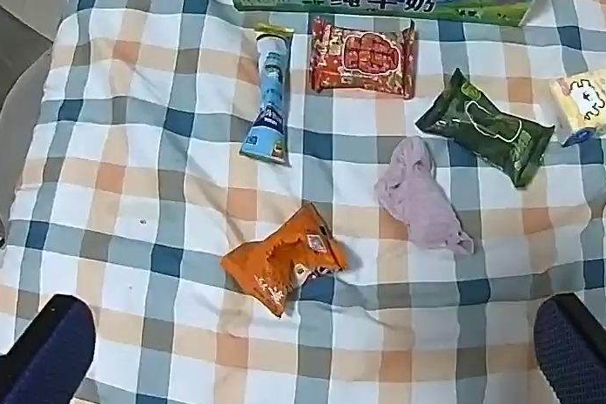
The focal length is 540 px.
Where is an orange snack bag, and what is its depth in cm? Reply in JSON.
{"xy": [286, 259], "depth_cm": 45.0}
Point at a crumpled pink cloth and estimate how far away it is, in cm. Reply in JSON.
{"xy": [420, 194], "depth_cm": 48.1}
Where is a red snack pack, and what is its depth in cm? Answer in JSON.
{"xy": [362, 57], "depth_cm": 55.5}
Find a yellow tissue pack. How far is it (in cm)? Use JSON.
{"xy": [595, 94], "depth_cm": 50.1}
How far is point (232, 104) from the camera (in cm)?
54.4
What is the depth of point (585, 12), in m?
0.59
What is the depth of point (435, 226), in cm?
47.6
